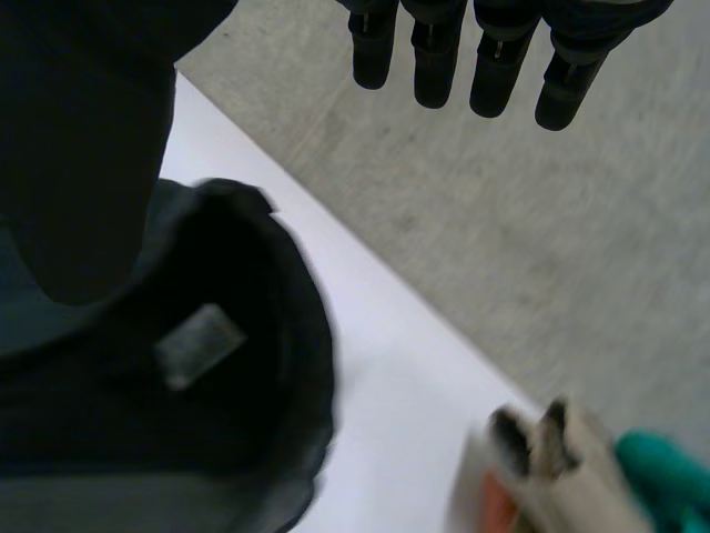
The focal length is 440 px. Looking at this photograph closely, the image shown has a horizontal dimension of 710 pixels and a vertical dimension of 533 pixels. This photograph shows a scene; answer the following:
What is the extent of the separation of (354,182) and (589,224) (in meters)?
0.333

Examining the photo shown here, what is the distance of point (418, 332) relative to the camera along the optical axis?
0.567m

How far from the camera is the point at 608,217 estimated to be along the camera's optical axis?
1.847 feet

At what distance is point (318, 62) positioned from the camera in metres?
0.656

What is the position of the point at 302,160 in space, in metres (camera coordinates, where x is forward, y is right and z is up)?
(0.695, -0.078, 0.163)

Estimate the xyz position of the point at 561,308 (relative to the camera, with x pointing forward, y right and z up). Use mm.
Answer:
(605, 293, -63)

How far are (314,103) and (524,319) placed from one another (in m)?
0.447

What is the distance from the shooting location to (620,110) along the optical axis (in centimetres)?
53.5

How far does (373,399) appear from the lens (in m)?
0.387

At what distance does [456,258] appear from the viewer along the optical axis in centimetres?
64.2

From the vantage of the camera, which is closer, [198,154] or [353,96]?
[198,154]

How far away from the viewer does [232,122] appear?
716 millimetres

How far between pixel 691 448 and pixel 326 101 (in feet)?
2.307

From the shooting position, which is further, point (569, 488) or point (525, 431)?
point (525, 431)

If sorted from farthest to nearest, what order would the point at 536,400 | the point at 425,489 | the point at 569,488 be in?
the point at 536,400 → the point at 425,489 → the point at 569,488

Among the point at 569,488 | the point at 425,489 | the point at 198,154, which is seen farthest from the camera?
the point at 198,154

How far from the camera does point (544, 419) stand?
0.352 meters

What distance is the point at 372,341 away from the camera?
46.5cm

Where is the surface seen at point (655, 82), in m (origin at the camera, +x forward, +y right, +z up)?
(0.518, 0.364, 0.216)

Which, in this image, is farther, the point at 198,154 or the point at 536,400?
the point at 536,400

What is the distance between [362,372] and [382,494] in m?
0.118

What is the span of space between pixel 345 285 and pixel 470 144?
0.269 meters

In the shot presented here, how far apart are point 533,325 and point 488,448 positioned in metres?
0.228
